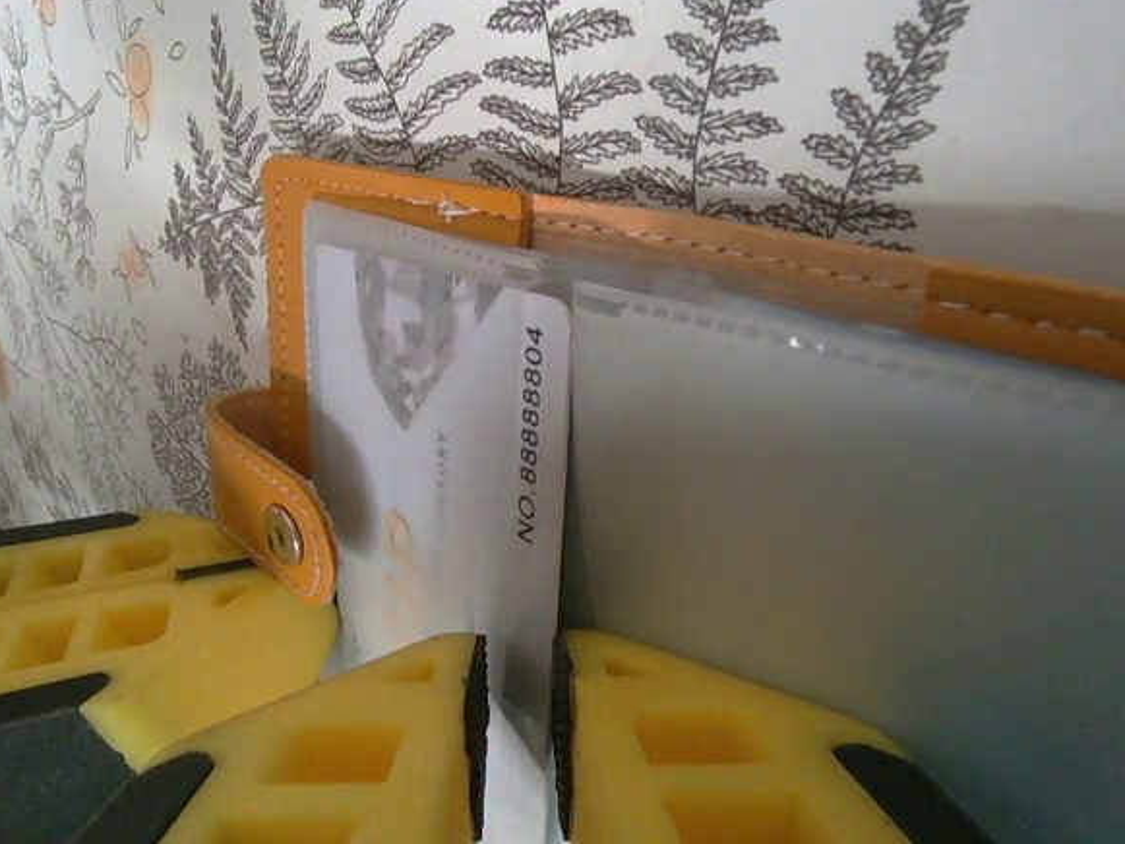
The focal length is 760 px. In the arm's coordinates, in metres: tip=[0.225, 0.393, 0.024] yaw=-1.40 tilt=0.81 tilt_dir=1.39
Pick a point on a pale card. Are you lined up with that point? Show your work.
Pale card: at (438, 401)
Going straight down, the gripper lands at: (520, 666)
Gap right in the picture ≈ -0.012 m
Gap up in the picture ≈ 0.031 m
Picture right, in the arm's axes = (cos(yaw), sin(yaw)) = (cos(-1.40), sin(-1.40)) = (0.170, -0.985)
Picture up, in the arm's axes = (-sin(yaw), cos(yaw)) = (0.985, 0.170)
Move = gap right × picture right + gap up × picture up = -0.012 × (0.170, -0.985) + 0.031 × (0.985, 0.170) = (0.028, 0.017) m
Goal = tip + move = (0.225, 0.393) + (0.028, 0.017) = (0.253, 0.410) m
Distance to move = √(0.028² + 0.017²) = 0.033 m
Lined up (within 0.02 m)? 0.033 ≥ 0.02, so no
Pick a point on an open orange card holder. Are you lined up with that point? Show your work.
Open orange card holder: at (399, 196)
Going straight down, the gripper lands at: (520, 666)
Gap right in the picture ≈ -0.023 m
Gap up in the picture ≈ 0.058 m
Picture right, in the arm's axes = (cos(yaw), sin(yaw)) = (cos(-1.40), sin(-1.40)) = (0.170, -0.985)
Picture up, in the arm's axes = (-sin(yaw), cos(yaw)) = (0.985, 0.170)
Move = gap right × picture right + gap up × picture up = -0.023 × (0.170, -0.985) + 0.058 × (0.985, 0.170) = (0.053, 0.033) m
Goal = tip + move = (0.225, 0.393) + (0.053, 0.033) = (0.278, 0.426) m
Distance to move = √(0.053² + 0.033²) = 0.062 m
Lined up (within 0.02 m)? 0.062 ≥ 0.02, so no
